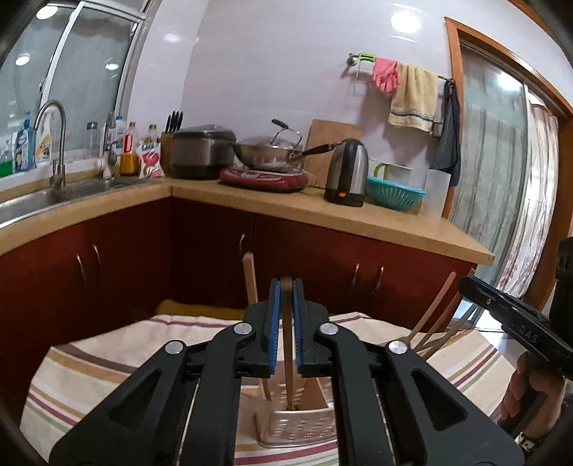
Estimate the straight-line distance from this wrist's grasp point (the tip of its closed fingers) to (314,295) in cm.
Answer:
56.6

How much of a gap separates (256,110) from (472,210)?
151.5 cm

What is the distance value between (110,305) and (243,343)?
717mm

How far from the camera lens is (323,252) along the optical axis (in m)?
0.620

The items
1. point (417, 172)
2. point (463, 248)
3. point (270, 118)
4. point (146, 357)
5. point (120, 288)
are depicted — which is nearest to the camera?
point (146, 357)

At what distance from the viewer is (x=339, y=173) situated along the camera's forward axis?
0.693 m

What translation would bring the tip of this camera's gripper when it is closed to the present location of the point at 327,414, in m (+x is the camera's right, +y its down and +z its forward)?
(0.035, 0.124, 0.011)

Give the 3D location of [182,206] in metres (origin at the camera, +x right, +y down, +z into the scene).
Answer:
(-0.380, -0.091, 0.737)

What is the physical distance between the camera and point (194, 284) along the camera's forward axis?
825mm

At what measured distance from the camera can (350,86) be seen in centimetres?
93.6

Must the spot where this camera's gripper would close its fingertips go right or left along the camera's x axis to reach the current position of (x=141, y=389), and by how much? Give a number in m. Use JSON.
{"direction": "left", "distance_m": 0.044}

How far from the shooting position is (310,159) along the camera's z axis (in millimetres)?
1034

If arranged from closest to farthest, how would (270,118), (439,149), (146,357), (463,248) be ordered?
(146,357) → (463,248) → (439,149) → (270,118)

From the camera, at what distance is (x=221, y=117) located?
118.1 centimetres

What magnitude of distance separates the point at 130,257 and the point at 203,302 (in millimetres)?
364

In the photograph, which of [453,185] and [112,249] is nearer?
[112,249]

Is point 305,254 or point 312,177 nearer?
point 305,254

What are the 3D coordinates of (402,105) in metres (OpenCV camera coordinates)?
(0.550, -0.603, 0.824)

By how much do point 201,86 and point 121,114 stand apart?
0.563 m

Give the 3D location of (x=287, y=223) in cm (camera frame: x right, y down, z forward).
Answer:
(0.1, -2.3, 63.0)

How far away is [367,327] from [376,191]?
56.5cm

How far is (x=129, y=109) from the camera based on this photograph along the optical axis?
86.4 centimetres

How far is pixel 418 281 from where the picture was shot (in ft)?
1.840

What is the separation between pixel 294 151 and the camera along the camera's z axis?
2.585 feet

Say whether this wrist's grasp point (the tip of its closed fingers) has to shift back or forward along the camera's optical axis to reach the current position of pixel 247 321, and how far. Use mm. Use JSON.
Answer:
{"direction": "back", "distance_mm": 45}

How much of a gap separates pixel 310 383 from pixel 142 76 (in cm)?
152.9

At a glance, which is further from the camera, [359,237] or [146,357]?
[359,237]
